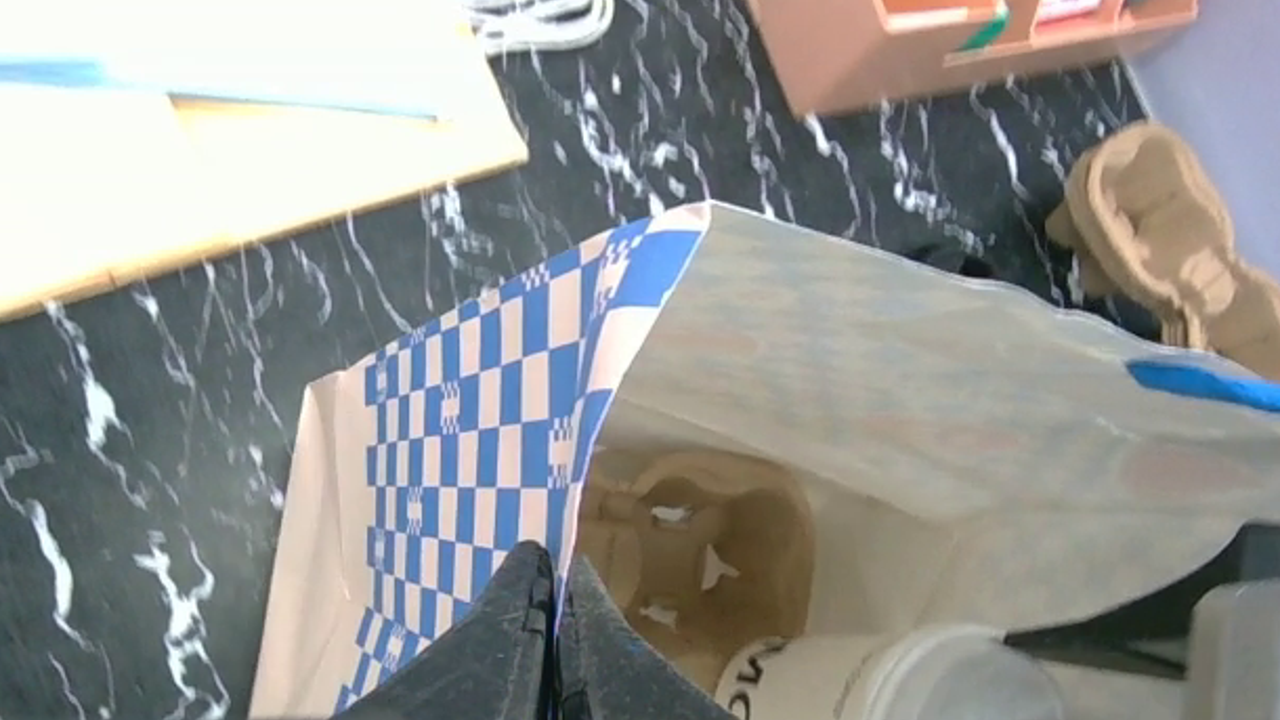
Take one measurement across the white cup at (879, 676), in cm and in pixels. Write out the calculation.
Real span ≈ 12.5 cm
Opposite edges: (720, 678), (1047, 674)
Span in pixels = √((1047 - 720)² + (678 - 674)²) = 327 px
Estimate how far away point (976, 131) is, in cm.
59.4
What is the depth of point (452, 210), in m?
0.464
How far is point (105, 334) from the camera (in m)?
0.400
